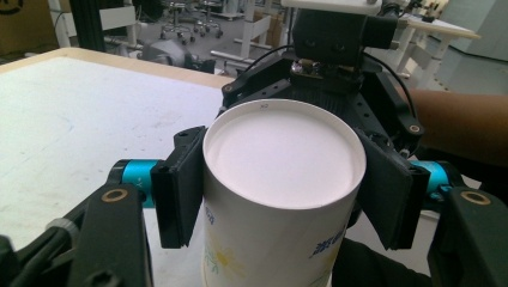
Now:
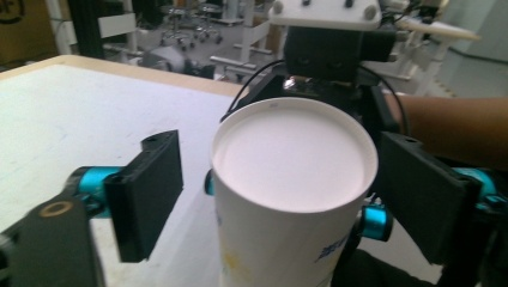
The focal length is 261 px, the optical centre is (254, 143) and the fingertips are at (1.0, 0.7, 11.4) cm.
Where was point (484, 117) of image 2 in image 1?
[482, 116]
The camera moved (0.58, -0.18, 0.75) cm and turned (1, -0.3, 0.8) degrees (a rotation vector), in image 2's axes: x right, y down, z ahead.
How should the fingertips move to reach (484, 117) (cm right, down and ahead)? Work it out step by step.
Match in image 1: (482, 116)
Lens distortion: small
Corrected for the turn = (482, 116) rotated by (-1, 0.3, -0.8) degrees = (484, 117)
Parallax in x = 484 - 484 = 0 px, too small to triangulate
Depth by eye ≈ 26.0 cm
Right of the camera ≈ 23.2 cm
Down from the camera ≈ -2.6 cm
From the fingertips = (right, down, depth) - fingertips = (23.2, -2.6, 26.0) - (1.0, 0.7, 11.4) = (22.2, -3.3, 14.6) cm
Between the fingers? no
